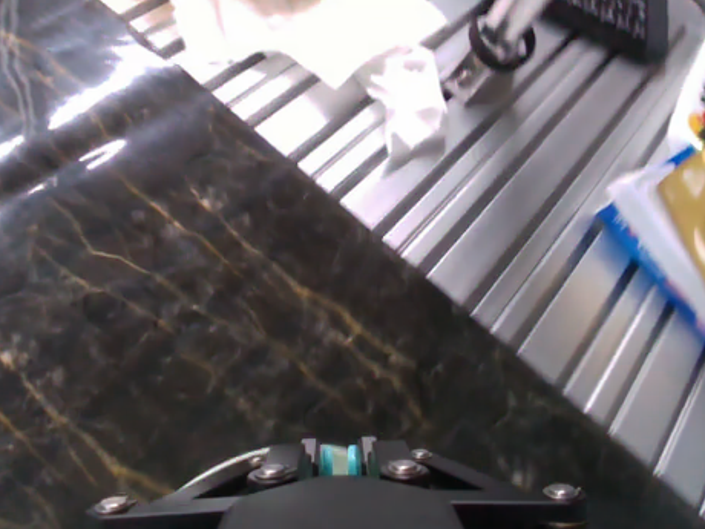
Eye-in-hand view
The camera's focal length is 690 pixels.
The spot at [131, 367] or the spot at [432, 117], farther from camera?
spot at [432, 117]
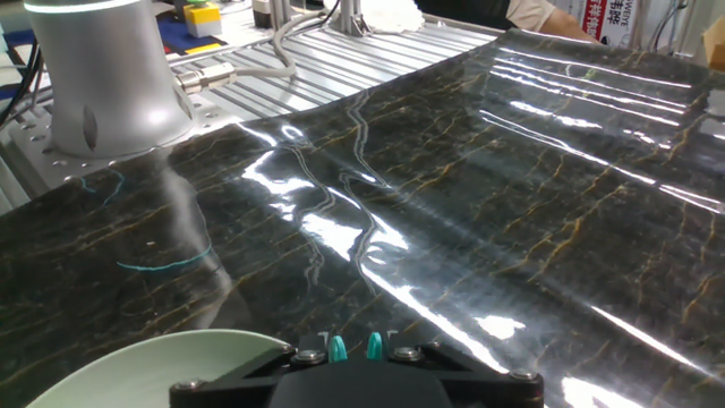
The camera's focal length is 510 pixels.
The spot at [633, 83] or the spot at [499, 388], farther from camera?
spot at [633, 83]
